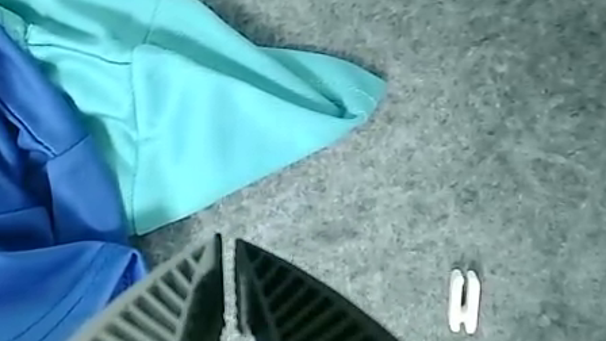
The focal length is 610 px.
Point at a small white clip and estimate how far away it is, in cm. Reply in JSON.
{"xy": [464, 305], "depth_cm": 22.9}
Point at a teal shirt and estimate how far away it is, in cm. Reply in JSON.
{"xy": [194, 110], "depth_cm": 20.8}
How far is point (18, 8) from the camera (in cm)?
21.4
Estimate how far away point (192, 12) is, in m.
0.208
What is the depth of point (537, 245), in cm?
22.4
